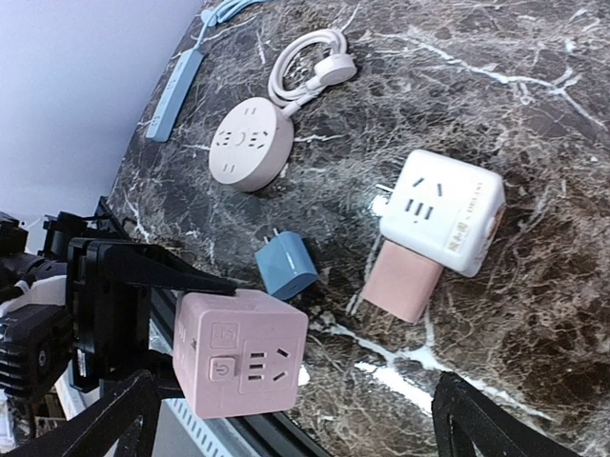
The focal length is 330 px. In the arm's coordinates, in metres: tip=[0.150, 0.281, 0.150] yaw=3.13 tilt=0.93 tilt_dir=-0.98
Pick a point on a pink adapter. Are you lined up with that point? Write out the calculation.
Pink adapter: at (240, 343)
Spot straight below the gripper: (424, 349)
Offset right in the picture ≈ -0.052 m
Offset up in the picture ≈ 0.012 m
Picture right, in the arm's axes = (cos(yaw), sin(yaw)) = (cos(3.13), sin(3.13)) = (-1.000, 0.012)
Picture up, in the arm's axes = (-sin(yaw), cos(yaw)) = (-0.012, -1.000)
Move = offset right × picture right + offset up × picture up = -0.052 × (-1.000, 0.012) + 0.012 × (-0.012, -1.000) = (0.052, -0.013) m
Goal = tip + move = (0.150, 0.281) + (0.052, -0.013) = (0.202, 0.268) m
Distance to move = √(0.052² + (-0.013)²) = 0.054 m
Lined up (within 0.02 m)? 0.054 ≥ 0.02, so no
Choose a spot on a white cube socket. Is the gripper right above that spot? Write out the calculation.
White cube socket: at (443, 211)
Spot straight below the gripper: (424, 349)
Offset right in the picture ≈ 0.033 m
Offset up in the picture ≈ 0.076 m
Picture right, in the arm's axes = (cos(yaw), sin(yaw)) = (cos(3.13), sin(3.13)) = (-1.000, 0.012)
Picture up, in the arm's axes = (-sin(yaw), cos(yaw)) = (-0.012, -1.000)
Move = offset right × picture right + offset up × picture up = 0.033 × (-1.000, 0.012) + 0.076 × (-0.012, -1.000) = (-0.034, -0.076) m
Goal = tip + move = (0.150, 0.281) + (-0.034, -0.076) = (0.116, 0.205) m
Distance to move = √((-0.034)² + (-0.076)²) = 0.083 m
Lined up (within 0.02 m)? 0.083 ≥ 0.02, so no
